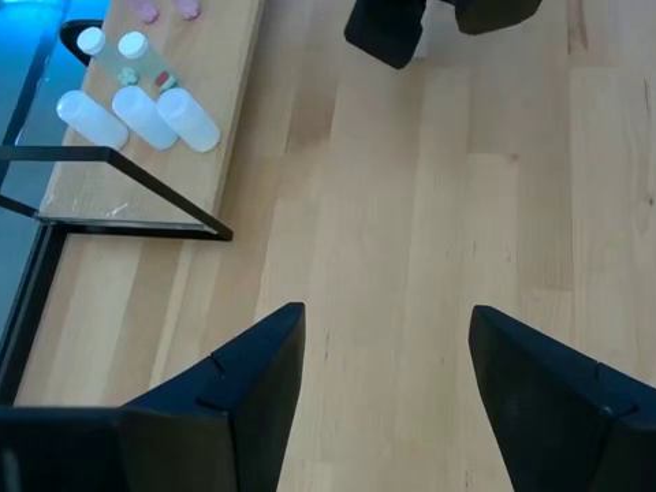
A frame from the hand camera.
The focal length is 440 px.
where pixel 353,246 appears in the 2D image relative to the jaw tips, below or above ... Above
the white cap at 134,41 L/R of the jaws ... Left
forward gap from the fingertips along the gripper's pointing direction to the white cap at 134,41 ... 36.1 centimetres
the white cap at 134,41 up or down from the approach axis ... Up
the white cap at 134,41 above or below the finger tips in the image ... Above
